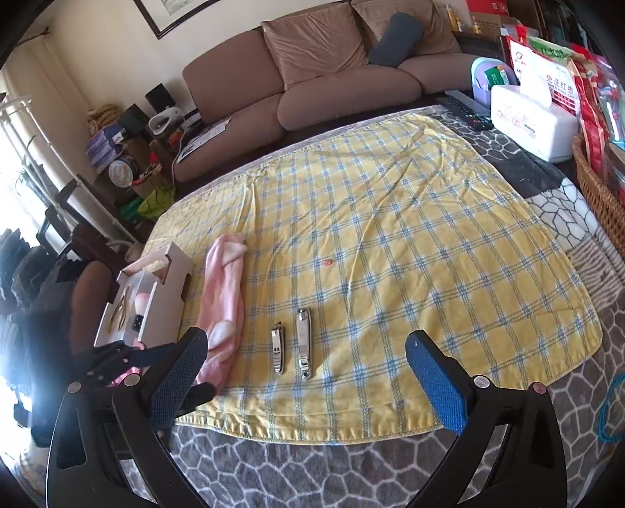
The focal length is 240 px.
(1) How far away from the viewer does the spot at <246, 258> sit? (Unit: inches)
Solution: 13.0in
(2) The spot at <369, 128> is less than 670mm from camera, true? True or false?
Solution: true
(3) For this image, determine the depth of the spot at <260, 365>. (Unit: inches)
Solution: 8.9in
